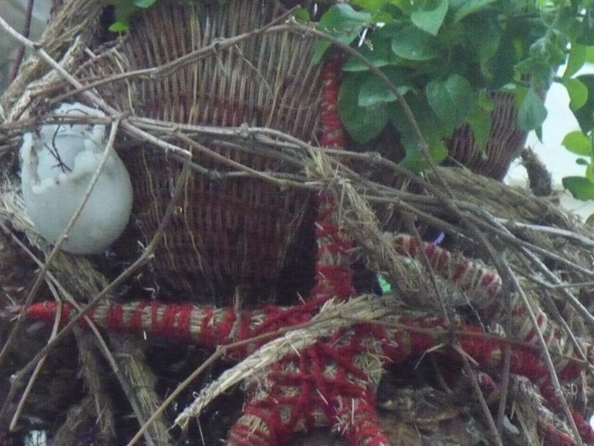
**How far is the green leaf at pixel 426,129 from where the picture was taken?
Options: 163.5 inches | 79.2 inches | 38.4 inches**
38.4 inches

**How much distance separates the camera from the white ceramic ornament at pixel 70,181?
Options: 81.3 inches | 38.4 inches**
38.4 inches

**Tell me the distance from the camera to the point at 261,145.
Options: 37.4 inches | 20.3 inches | 11.0 inches**
37.4 inches

